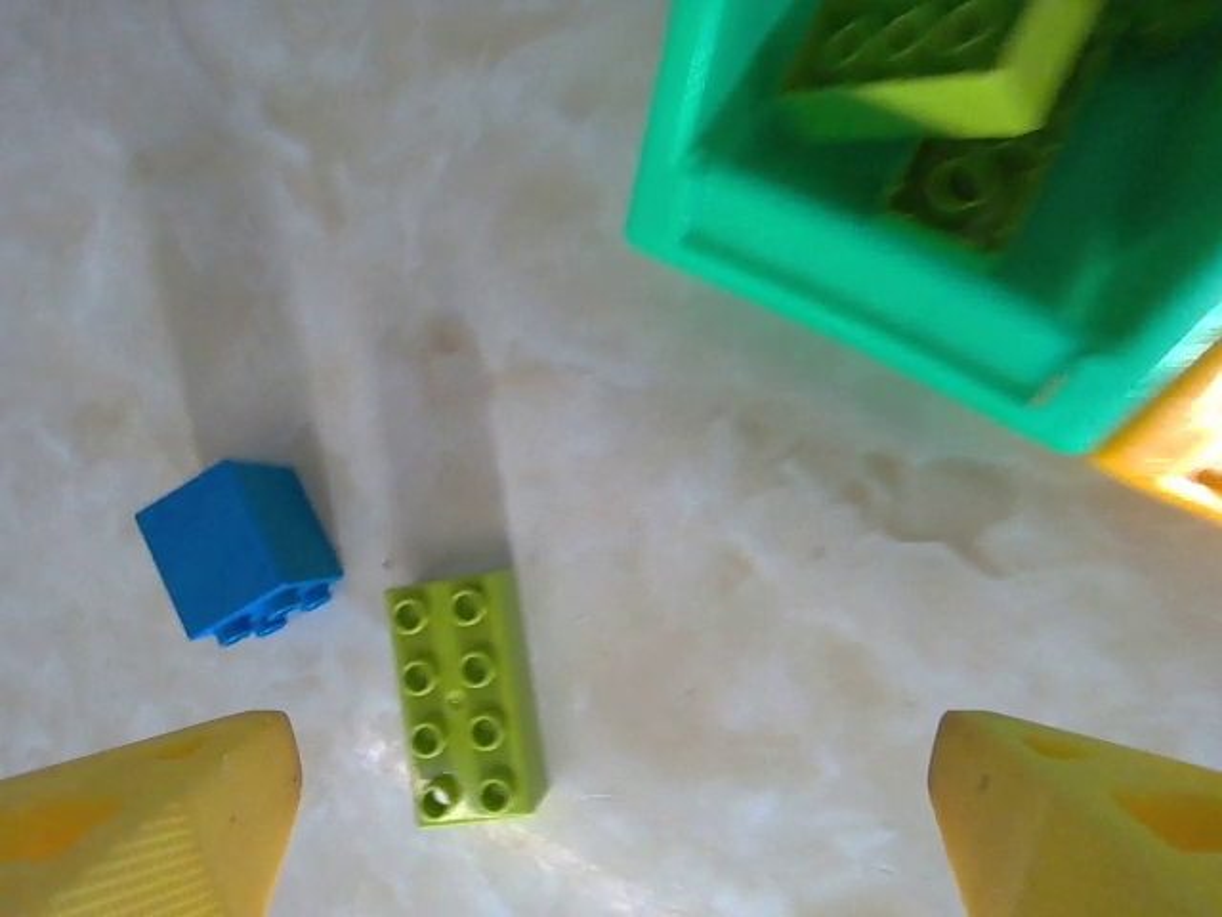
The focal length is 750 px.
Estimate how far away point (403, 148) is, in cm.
23.2
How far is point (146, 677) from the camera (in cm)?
23.3
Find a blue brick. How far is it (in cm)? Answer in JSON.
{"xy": [237, 551], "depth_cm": 19.6}
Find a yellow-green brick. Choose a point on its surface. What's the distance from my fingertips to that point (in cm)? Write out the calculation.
Where the fingertips would meet: pixel (616, 750), depth ≈ 9.3 cm
Yellow-green brick: pixel (468, 698), depth ≈ 19.8 cm
Forward = object depth - fingertip depth = 19.8 - 9.3 = 10.5 cm
Right of the fingertips ≈ -3.8 cm
Down from the fingertips ≈ 2.6 cm
Total distance = sqrt(forward^2 + right^2 + down^2) = sqrt(10.5^2 + (-3.8)^2 + 2.6^2) = 11.5 cm
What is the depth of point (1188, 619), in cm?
19.0
